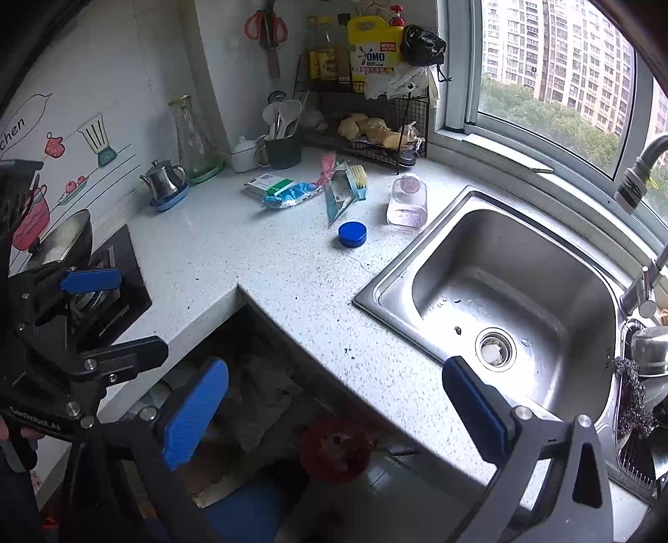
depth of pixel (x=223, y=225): 46.2 cm
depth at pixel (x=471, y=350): 45.5 cm
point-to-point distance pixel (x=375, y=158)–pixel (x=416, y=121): 15.4 cm
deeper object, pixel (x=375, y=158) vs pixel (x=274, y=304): pixel (x=375, y=158)
